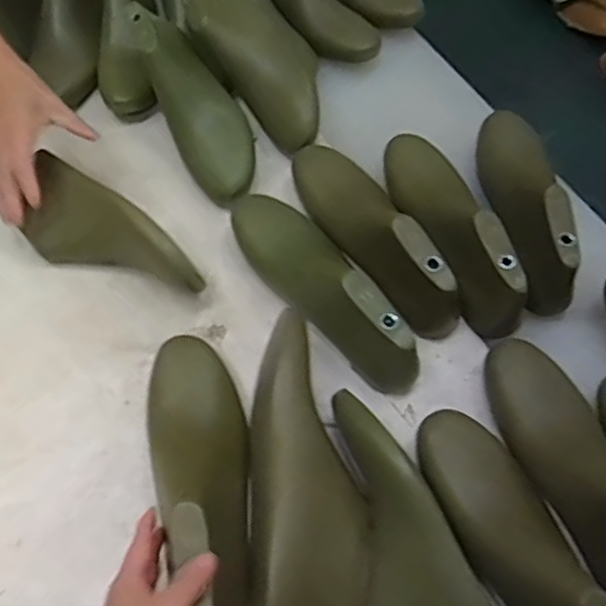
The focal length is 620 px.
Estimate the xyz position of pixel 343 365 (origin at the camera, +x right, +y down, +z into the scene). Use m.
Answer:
(0.041, 0.065, 0.641)

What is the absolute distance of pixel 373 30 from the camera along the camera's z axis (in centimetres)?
89.3

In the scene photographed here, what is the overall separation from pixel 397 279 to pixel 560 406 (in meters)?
0.209

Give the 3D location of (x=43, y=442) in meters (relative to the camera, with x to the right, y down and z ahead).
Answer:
(-0.251, 0.135, 0.601)

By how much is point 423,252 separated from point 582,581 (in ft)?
1.009

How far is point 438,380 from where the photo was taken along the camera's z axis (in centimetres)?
63.2

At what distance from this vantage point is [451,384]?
2.065 ft

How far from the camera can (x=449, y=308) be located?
649mm

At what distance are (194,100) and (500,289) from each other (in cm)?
41.0

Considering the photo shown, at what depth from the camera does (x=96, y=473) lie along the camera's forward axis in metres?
0.587

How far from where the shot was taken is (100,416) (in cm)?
61.5

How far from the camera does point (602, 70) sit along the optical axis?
3.255 feet

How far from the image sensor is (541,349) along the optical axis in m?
0.632

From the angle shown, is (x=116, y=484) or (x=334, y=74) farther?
(x=334, y=74)

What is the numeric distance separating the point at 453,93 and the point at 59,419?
664mm

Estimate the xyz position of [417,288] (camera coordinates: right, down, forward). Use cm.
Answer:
(12.2, -1.6, 66.6)

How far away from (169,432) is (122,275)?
222 mm

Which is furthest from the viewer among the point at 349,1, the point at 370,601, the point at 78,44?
the point at 349,1

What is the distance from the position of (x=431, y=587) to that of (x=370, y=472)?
0.331ft

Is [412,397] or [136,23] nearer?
[412,397]

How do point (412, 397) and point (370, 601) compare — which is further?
point (412, 397)

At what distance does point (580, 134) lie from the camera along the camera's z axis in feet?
3.065

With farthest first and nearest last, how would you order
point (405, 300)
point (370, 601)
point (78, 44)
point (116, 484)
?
point (78, 44)
point (405, 300)
point (116, 484)
point (370, 601)
